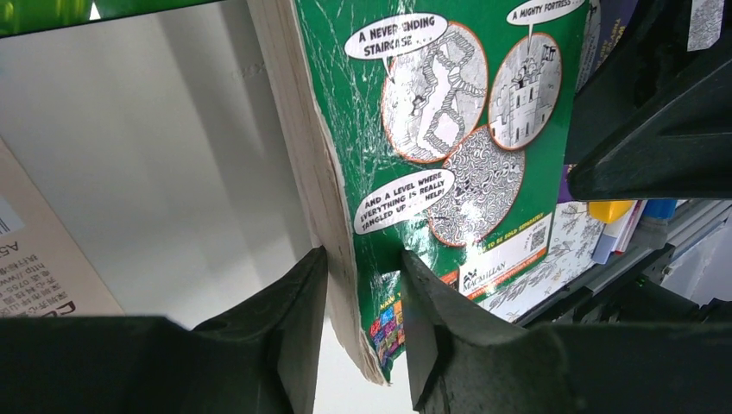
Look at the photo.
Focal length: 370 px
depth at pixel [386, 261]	14.3 centimetres.
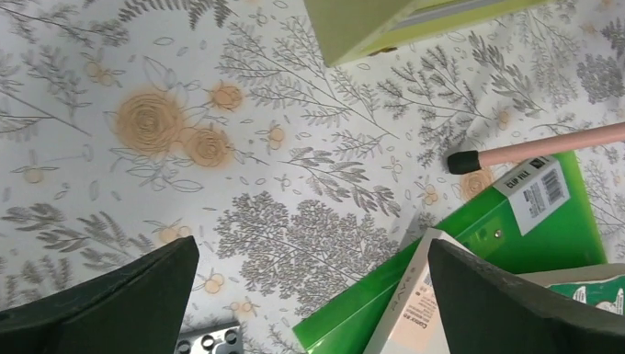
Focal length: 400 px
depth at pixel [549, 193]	37.1 centimetres.
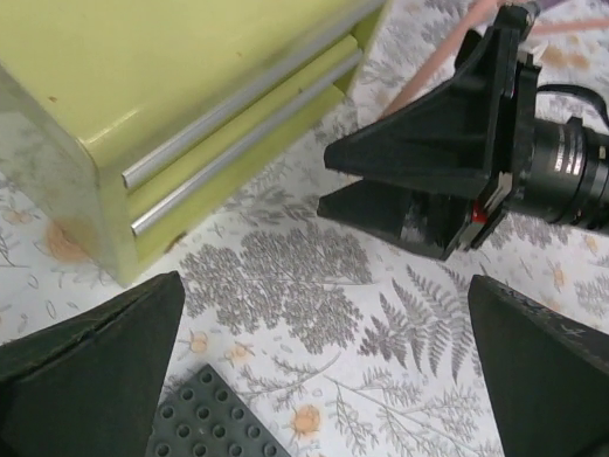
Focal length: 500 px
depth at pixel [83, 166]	22.5 centimetres.
